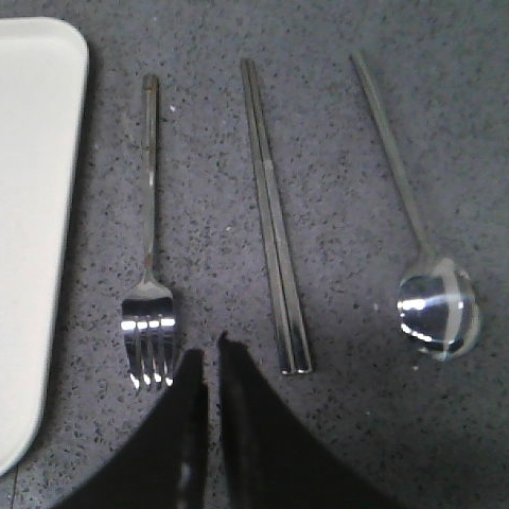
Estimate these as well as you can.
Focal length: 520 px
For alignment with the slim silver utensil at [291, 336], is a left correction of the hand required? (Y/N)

N

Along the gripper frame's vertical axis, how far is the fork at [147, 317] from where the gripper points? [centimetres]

down 4.5

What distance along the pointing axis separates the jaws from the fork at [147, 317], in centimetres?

11.3

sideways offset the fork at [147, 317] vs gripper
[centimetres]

left 3.0

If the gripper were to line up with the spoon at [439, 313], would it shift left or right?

right

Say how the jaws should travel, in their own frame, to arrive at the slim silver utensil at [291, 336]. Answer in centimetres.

right 3.7, down 5.6, forward 11.5

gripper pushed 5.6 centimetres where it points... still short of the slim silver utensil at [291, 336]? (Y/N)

Y

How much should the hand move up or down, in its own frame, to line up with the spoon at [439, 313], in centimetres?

down 4.4

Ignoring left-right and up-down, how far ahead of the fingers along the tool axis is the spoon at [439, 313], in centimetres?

11.8

